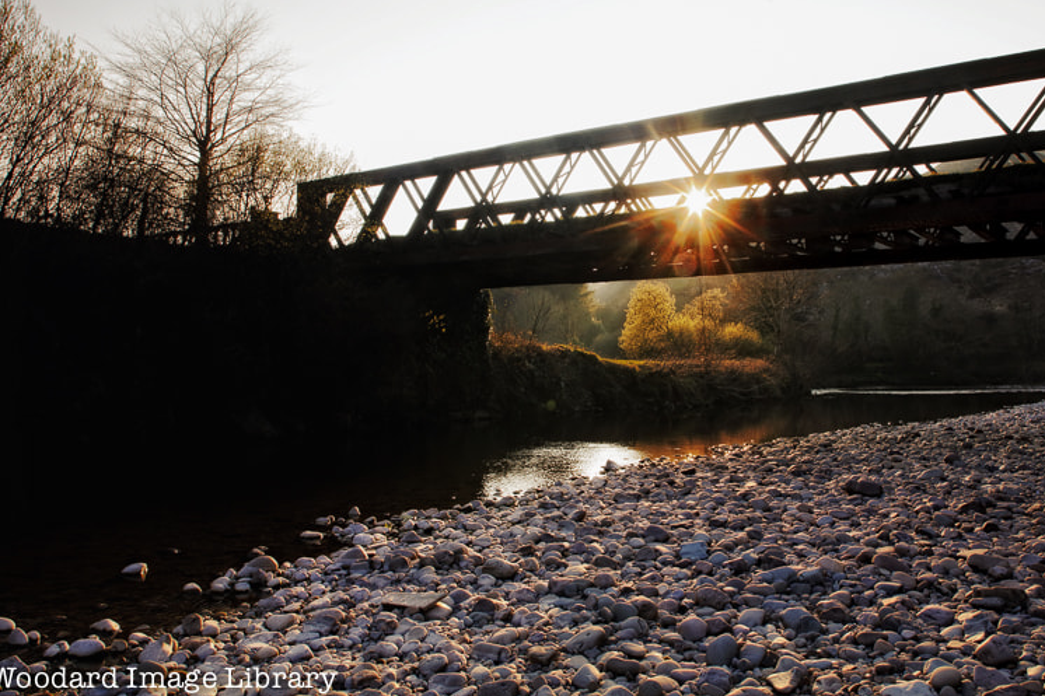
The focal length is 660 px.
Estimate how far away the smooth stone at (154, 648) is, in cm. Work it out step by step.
Edge pixels: (138, 661), (174, 641)
Real size: about 31.0 cm
Size in pixels = sqrt((174 - 138)^2 + (661 - 641)^2) = 41 px
Distance = focal length * real size / size in pixels = 660 * 31.0 / 41 = 499.0 cm
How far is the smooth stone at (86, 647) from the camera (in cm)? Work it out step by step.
Edge pixels: (67, 652), (105, 644)
Real size: about 30.1 cm
Size in pixels = sqrt((105 - 67)^2 + (652 - 644)^2) = 39 px
Distance = focal length * real size / size in pixels = 660 * 30.1 / 39 = 509.4 cm
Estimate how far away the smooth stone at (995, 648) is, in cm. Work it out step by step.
Edge pixels: (973, 654), (1016, 654)
Real size: about 27.0 cm
Size in pixels = 1016 - 973 = 43 px
Distance = focal length * real size / size in pixels = 660 * 27.0 / 43 = 414.4 cm
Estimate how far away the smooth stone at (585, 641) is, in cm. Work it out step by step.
Edge pixels: (564, 648), (605, 632)
Real size: about 32.3 cm
Size in pixels = sqrt((605 - 564)^2 + (648 - 632)^2) = 44 px
Distance = focal length * real size / size in pixels = 660 * 32.3 / 44 = 484.5 cm
